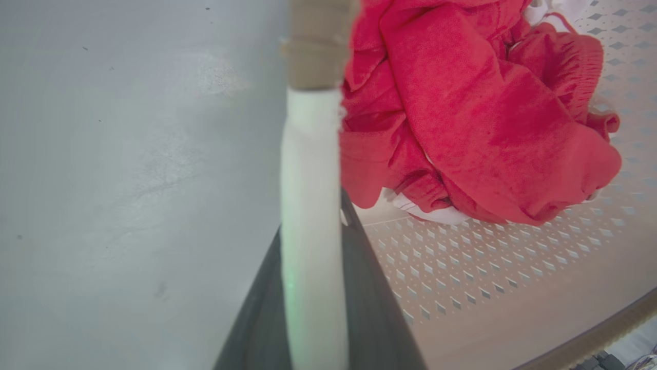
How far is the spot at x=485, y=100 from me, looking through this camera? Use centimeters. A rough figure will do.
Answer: It's about 18 cm away.
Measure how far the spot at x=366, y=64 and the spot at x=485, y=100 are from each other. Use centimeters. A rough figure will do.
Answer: About 9 cm.
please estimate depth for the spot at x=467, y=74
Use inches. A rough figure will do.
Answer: I'd say 7 in.
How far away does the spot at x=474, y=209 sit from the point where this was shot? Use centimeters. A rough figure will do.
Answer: 22 cm or so.
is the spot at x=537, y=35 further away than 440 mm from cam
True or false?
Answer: False.
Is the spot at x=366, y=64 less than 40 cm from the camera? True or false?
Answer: True.
